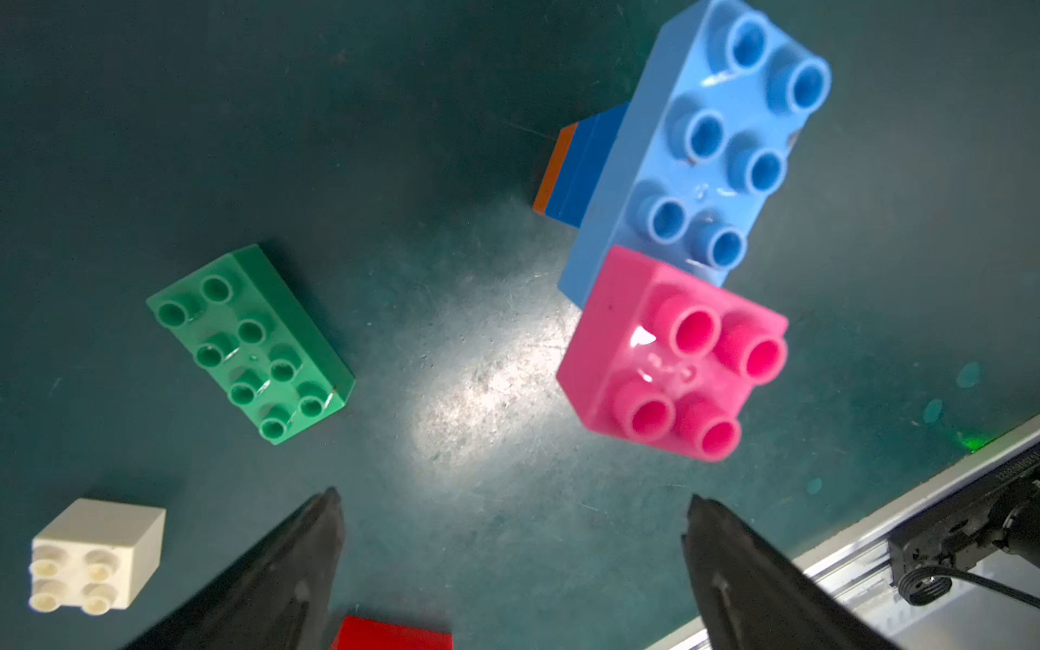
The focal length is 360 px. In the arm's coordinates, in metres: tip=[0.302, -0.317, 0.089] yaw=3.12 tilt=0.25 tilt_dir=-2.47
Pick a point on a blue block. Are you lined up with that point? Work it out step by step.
Blue block: at (731, 91)
Going straight down, the gripper lands at: (485, 382)
Offset right in the image ≈ 0.043 m
Offset up in the image ≈ 0.095 m
Image right, in the arm's axes = (cos(yaw), sin(yaw)) = (cos(3.12), sin(3.12)) = (-1.000, 0.022)
Image up, in the arm's axes = (-sin(yaw), cos(yaw)) = (-0.022, -1.000)
Move = offset right × image right + offset up × image up = 0.043 × (-1.000, 0.022) + 0.095 × (-0.022, -1.000) = (-0.045, -0.094) m
Target = tip + move = (0.302, -0.317) + (-0.045, -0.094) = (0.257, -0.411) m
Length of the move = √((-0.045)² + (-0.094)²) = 0.104 m
Lined up (within 0.02 m)? 0.104 ≥ 0.02, so no
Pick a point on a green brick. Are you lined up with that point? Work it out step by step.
Green brick: at (233, 312)
Going straight down, the gripper lands at: (485, 382)
Offset right in the image ≈ -0.085 m
Offset up in the image ≈ 0.042 m
Image right, in the arm's axes = (cos(yaw), sin(yaw)) = (cos(3.12), sin(3.12)) = (-1.000, 0.022)
Image up, in the arm's axes = (-sin(yaw), cos(yaw)) = (-0.022, -1.000)
Move = offset right × image right + offset up × image up = -0.085 × (-1.000, 0.022) + 0.042 × (-0.022, -1.000) = (0.084, -0.044) m
Target = tip + move = (0.302, -0.317) + (0.084, -0.044) = (0.386, -0.361) m
Length of the move = √(0.084² + (-0.044)²) = 0.095 m
Lined up (within 0.02 m)? 0.095 ≥ 0.02, so no
